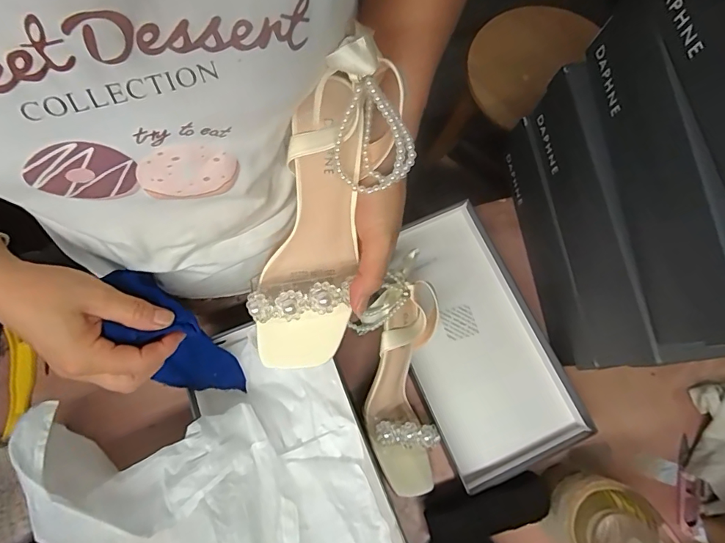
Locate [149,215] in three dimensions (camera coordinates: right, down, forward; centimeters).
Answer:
(-14.5, -3.9, 29.7)

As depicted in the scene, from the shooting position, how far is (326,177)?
0.320m

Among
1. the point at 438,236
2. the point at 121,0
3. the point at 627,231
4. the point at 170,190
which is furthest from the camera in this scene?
the point at 438,236

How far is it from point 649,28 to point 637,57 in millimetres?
23

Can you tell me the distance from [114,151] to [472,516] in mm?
502

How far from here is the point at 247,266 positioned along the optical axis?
1.363ft

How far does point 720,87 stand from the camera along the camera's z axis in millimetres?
313

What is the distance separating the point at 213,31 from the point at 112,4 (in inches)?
1.65

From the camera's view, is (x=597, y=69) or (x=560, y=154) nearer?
(x=597, y=69)

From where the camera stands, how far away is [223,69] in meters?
0.212

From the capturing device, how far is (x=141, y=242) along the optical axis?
1.059 ft

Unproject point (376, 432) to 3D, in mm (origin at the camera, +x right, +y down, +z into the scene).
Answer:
(13, 166, 491)

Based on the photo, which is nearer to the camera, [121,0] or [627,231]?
[121,0]

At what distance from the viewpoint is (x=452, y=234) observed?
2.086 feet

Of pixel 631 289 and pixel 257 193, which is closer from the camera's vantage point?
pixel 257 193

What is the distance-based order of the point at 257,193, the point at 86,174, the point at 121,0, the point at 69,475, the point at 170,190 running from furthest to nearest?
the point at 69,475 → the point at 257,193 → the point at 170,190 → the point at 86,174 → the point at 121,0

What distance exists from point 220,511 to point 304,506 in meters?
0.081

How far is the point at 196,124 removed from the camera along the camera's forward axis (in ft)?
0.768

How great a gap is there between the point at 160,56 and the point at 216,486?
38.9cm

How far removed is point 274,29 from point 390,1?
0.160m

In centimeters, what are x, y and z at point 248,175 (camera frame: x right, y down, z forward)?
(-7.7, -6.5, 29.4)

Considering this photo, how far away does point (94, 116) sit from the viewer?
0.693ft

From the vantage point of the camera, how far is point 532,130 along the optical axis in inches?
21.31
